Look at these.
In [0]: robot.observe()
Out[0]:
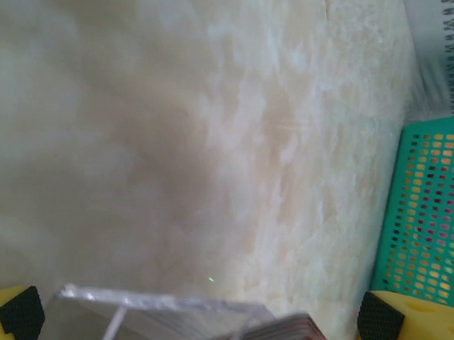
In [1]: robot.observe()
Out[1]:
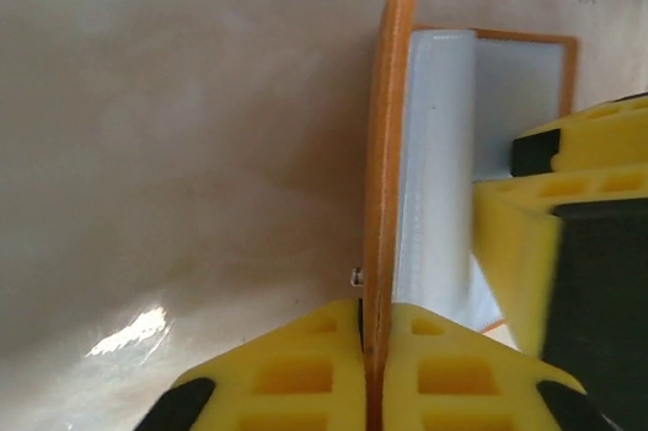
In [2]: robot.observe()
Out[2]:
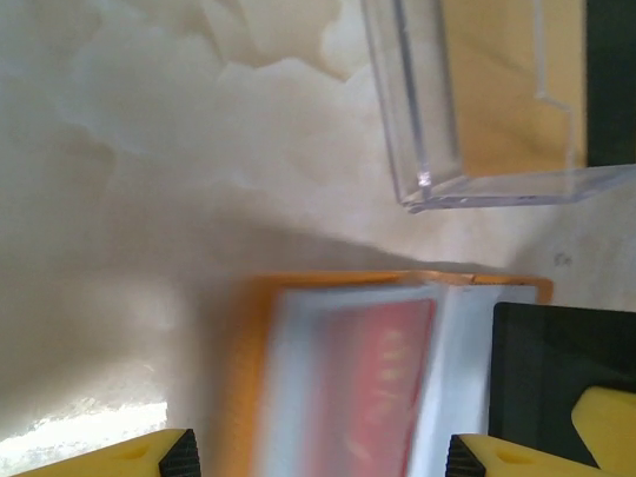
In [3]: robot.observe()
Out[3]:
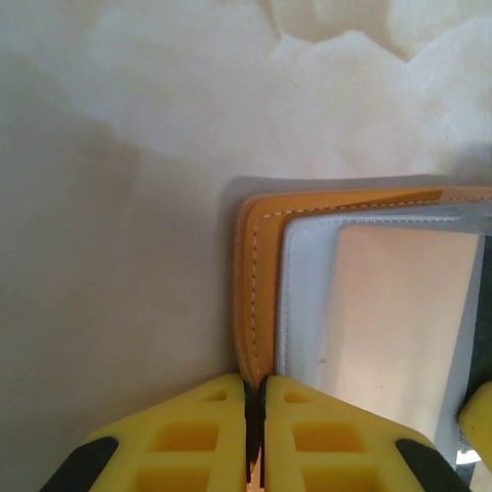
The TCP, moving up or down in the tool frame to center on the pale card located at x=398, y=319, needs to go 1.3 centimeters up.
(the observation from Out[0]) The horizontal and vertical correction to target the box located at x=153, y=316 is 2.0 centimeters left and 4.1 centimeters down.
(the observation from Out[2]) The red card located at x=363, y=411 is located 4.9 centimeters from the end effector's fingertips.
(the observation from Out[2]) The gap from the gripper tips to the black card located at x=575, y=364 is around 11.8 centimeters.
